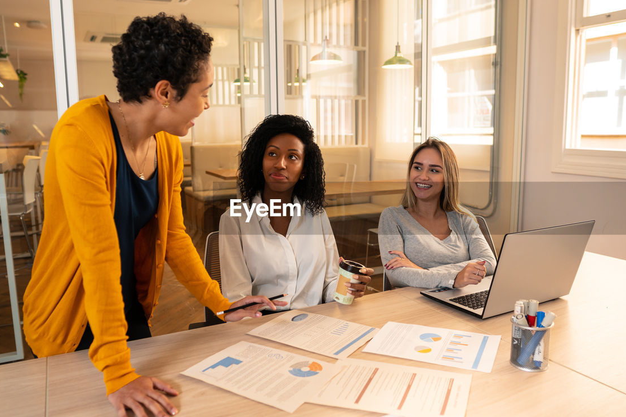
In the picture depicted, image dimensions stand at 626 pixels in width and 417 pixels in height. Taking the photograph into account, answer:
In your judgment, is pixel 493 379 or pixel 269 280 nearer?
pixel 493 379

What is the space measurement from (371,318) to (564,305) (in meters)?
0.62

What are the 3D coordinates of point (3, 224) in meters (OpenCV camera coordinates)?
(-1.36, 0.07, 2.11)

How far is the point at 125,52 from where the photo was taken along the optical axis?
106 centimetres

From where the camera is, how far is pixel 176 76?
106cm

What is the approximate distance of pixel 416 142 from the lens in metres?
3.23

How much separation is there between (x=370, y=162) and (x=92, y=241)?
2232 millimetres

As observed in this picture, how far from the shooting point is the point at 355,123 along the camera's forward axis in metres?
2.93

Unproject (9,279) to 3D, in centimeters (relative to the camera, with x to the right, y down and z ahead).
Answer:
(-136, 32, 215)

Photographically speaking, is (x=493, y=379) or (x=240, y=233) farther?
(x=240, y=233)

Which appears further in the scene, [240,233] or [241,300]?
[240,233]

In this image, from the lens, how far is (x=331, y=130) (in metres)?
2.86

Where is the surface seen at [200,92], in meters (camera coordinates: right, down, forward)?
(-0.27, -0.28, 1.13)

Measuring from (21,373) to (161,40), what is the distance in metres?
0.79

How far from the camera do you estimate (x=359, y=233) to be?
3.07 m

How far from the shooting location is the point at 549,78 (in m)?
3.57

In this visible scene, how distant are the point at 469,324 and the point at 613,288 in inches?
27.0

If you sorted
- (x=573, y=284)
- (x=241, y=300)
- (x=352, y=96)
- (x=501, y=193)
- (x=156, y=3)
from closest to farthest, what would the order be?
1. (x=241, y=300)
2. (x=573, y=284)
3. (x=156, y=3)
4. (x=352, y=96)
5. (x=501, y=193)

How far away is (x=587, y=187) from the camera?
3.36 meters

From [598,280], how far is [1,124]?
7.93ft

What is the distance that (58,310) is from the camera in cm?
116

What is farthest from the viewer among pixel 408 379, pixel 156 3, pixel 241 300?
pixel 156 3

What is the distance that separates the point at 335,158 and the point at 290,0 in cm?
92
